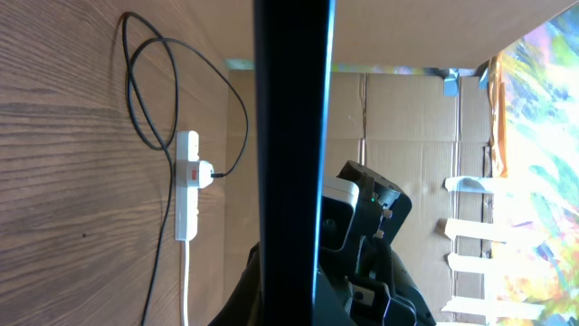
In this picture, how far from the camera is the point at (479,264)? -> 0.937 m
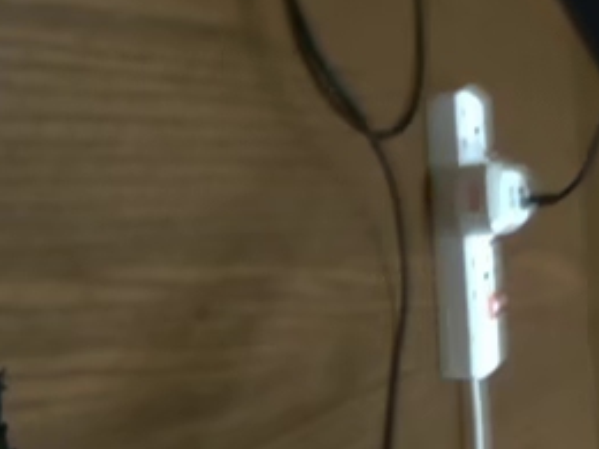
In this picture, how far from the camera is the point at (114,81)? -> 0.308 m
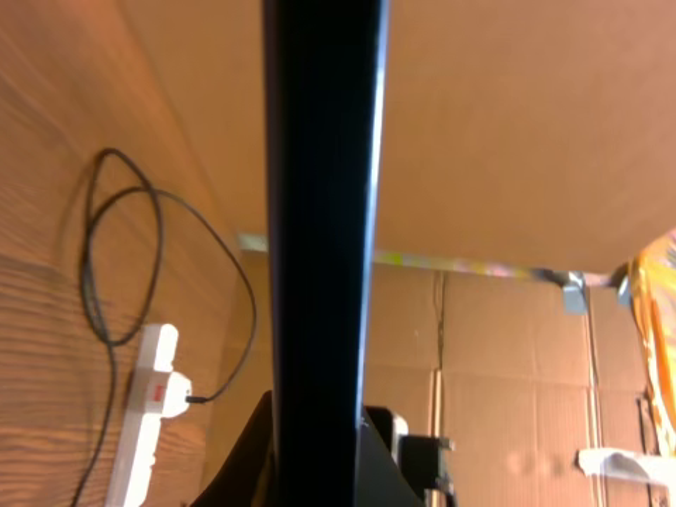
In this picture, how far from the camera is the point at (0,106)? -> 0.287 m
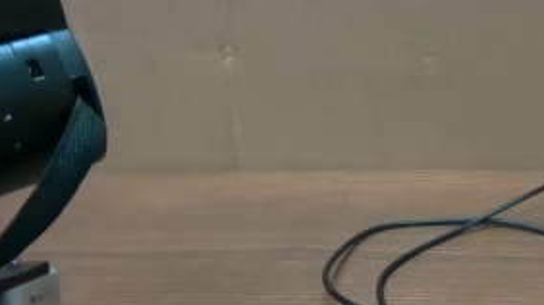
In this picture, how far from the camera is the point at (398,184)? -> 0.596 m
